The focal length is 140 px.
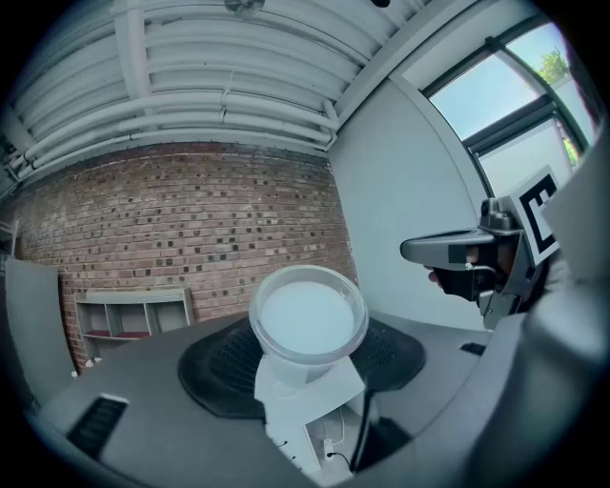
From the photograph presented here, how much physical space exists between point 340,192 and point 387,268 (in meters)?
0.92

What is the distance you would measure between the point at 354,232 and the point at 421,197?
2.239 feet

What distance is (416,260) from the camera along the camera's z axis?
0.436 feet

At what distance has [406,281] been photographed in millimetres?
957

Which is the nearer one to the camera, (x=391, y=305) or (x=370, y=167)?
(x=391, y=305)

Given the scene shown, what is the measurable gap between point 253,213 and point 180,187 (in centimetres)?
59.3

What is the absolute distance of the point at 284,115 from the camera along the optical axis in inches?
39.40

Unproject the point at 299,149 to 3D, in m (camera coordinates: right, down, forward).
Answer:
(-0.053, -1.024, 1.423)

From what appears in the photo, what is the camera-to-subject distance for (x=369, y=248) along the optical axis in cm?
125.0

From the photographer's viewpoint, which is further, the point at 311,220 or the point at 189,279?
the point at 311,220

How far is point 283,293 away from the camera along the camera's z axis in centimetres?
7.1

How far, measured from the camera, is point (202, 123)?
806 mm

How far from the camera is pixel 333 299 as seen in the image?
73mm

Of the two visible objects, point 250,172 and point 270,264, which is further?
point 250,172

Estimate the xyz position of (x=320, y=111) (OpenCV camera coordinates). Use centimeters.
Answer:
(17.8, -143.9, 126.5)

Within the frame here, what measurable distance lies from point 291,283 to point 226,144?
4.937ft

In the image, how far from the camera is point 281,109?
2.815 feet
